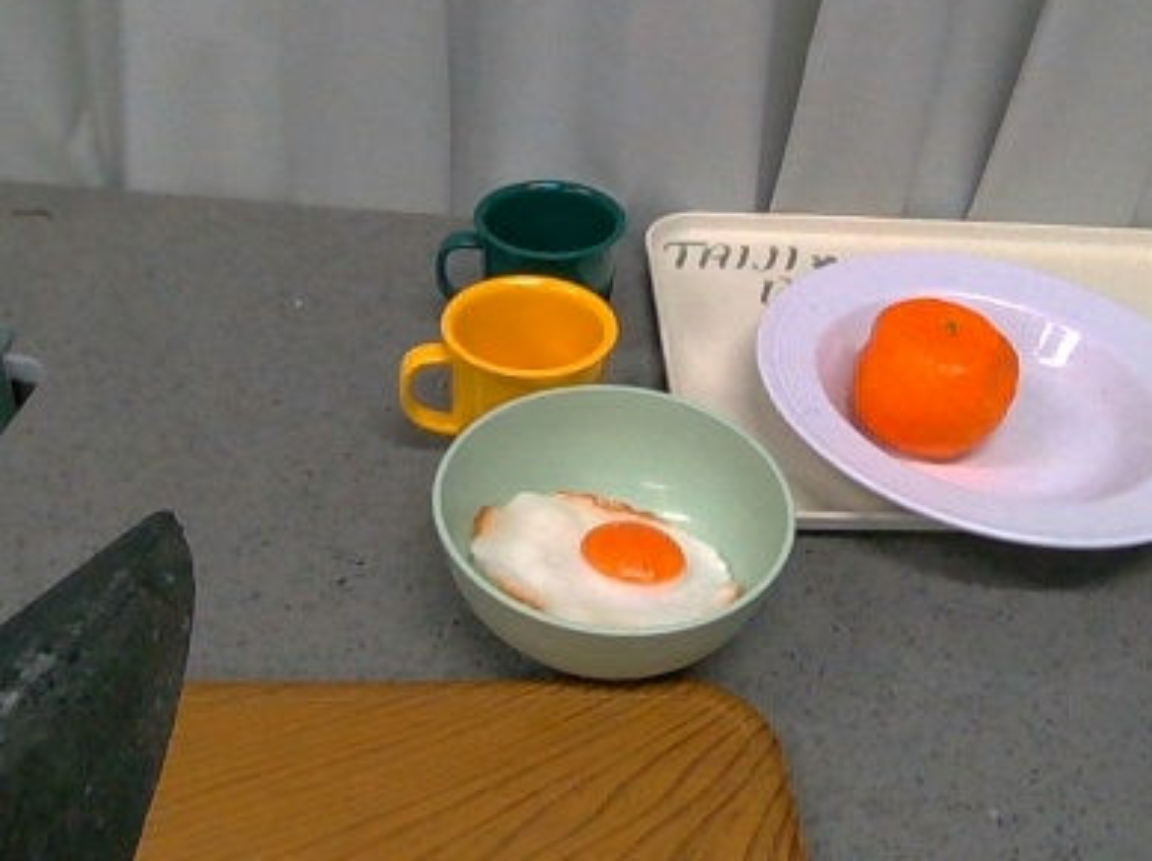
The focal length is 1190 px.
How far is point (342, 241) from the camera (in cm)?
71.0
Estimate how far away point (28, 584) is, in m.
0.47
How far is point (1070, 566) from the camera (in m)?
0.51
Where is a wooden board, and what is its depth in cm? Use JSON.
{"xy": [422, 850], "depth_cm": 36.2}
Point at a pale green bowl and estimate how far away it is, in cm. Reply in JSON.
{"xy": [623, 442], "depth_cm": 49.9}
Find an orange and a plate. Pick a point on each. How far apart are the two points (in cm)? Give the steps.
Orange: at (934, 377), depth ~ 52.6 cm
Plate: at (1117, 448), depth ~ 57.3 cm
Gap in the image plane ~ 11.1 cm
Depth gap = 57.3 - 52.6 = 4.7 cm
Total distance = sqrt(gap in the image plane**2 + depth gap**2) = sqrt(11.1**2 + 4.7**2) = 12.1 cm
